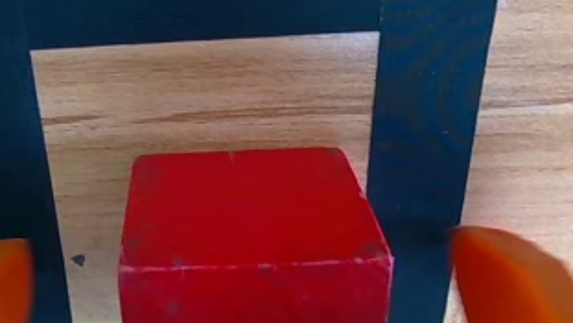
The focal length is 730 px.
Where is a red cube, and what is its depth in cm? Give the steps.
Position in the image: (255, 283)
Opposite edges: (120, 303), (387, 294)
Apparent size = √((387 - 120)² + (303 - 294)²) = 267 px
Physical size ≈ 3.8 cm
Distance from the camera = focal length × physical size / apparent size = 730 × 3.8 / 267 = 10.4 cm
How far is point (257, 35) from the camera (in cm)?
12.8
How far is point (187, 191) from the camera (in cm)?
12.1
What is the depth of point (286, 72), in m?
0.13
